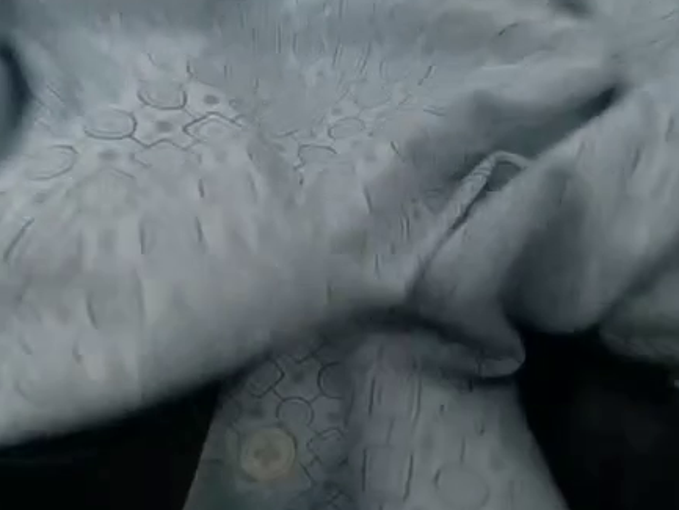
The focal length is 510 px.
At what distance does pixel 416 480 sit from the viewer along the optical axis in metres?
0.08

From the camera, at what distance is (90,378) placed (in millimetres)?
63

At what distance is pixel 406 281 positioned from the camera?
0.08m

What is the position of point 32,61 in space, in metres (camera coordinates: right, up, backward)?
(-0.068, 0.043, -0.110)

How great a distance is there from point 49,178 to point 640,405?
0.300ft

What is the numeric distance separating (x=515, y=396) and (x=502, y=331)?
0.049ft

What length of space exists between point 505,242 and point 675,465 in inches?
1.42

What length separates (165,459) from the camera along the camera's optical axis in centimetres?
7.7

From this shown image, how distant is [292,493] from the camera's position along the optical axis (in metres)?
0.09

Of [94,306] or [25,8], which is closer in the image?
[94,306]

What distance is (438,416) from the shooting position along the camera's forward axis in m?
0.08

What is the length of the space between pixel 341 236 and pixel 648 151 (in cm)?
4.8

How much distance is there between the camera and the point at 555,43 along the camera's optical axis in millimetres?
96

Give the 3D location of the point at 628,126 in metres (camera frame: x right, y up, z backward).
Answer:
(0.044, 0.020, -0.078)

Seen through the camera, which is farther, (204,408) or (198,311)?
(204,408)

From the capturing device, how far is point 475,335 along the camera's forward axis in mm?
82

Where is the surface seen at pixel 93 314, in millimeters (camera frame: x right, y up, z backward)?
(-32, -8, -66)

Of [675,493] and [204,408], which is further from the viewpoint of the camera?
[204,408]

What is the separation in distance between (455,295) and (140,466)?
2.03 inches

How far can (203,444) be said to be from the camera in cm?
9.3
